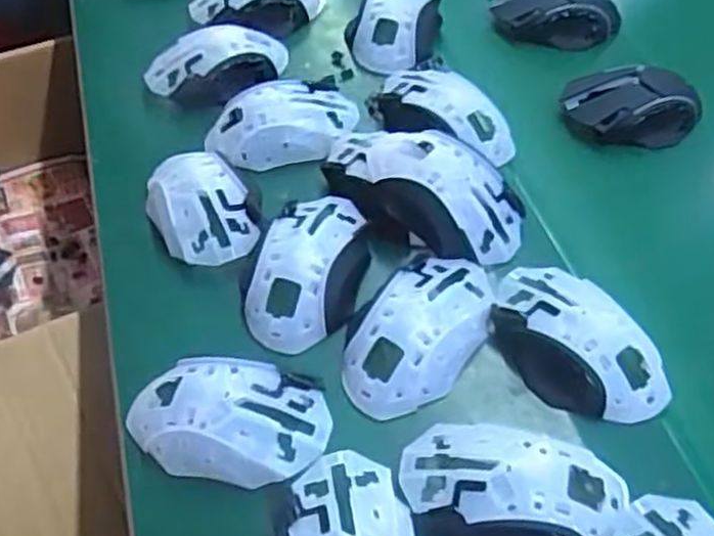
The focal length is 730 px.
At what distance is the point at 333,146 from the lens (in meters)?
0.55

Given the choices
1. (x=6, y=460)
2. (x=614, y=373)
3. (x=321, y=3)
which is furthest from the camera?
(x=321, y=3)

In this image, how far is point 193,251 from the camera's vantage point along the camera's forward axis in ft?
1.60

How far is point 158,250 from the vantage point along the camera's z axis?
0.52 metres

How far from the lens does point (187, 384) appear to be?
41.0 centimetres

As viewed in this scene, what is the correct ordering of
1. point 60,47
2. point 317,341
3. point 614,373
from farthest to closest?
point 60,47 → point 317,341 → point 614,373

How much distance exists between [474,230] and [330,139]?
142mm

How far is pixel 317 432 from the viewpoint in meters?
0.41

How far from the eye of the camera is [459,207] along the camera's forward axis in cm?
47.2

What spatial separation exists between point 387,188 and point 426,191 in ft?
0.09

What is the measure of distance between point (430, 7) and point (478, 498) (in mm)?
436

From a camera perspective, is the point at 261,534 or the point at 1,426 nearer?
the point at 261,534

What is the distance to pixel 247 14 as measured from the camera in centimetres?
64.2

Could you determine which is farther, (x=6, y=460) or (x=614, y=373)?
(x=6, y=460)

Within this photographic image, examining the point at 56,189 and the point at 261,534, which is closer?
the point at 261,534

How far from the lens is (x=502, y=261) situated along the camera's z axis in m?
0.49

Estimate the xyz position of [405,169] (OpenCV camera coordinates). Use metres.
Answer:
(0.032, -0.065, 0.479)

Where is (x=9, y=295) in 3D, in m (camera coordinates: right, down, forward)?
(-0.352, 0.028, 0.753)

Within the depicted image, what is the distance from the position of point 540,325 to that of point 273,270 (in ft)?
0.54

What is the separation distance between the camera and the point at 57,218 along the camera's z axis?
829 mm

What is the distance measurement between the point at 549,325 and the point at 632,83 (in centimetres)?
25.4

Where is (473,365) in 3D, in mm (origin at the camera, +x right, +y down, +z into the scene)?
(71, 60, 446)

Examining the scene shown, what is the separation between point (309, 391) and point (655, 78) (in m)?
0.38
